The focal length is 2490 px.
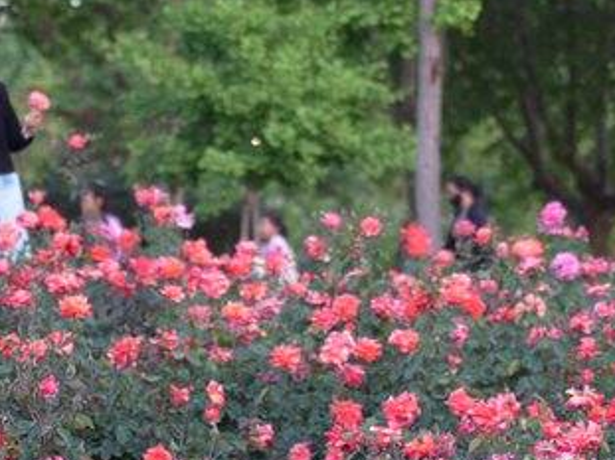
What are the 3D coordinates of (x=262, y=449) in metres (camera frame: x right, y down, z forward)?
(-0.15, 0.73, 8.31)

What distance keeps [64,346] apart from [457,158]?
1239 inches

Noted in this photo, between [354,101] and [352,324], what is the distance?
18.3 meters

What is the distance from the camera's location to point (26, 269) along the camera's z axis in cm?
971

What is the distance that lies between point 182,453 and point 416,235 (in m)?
2.44

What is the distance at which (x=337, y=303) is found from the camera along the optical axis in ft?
29.8

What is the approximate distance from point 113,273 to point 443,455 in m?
3.30

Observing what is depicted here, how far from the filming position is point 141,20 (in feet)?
105

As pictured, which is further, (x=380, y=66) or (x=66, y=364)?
(x=380, y=66)

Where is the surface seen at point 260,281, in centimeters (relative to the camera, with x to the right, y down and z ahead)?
(-19, 20, 987)

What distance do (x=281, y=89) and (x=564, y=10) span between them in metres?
9.34

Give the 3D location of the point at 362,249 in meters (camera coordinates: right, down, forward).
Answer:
(0.23, 0.08, 10.48)

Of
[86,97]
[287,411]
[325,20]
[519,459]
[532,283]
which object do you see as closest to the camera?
[519,459]

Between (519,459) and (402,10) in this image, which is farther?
(402,10)

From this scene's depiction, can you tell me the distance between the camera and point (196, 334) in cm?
889

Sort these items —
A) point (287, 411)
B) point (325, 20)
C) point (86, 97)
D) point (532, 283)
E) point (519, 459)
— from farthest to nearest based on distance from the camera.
point (86, 97) > point (325, 20) > point (532, 283) > point (287, 411) > point (519, 459)

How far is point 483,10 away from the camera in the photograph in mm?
34432

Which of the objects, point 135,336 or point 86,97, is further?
point 86,97

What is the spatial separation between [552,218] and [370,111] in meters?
19.2

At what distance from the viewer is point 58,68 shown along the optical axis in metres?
35.7

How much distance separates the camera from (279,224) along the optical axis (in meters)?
18.2

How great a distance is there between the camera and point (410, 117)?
33704mm

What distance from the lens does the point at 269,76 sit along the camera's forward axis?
26284 millimetres
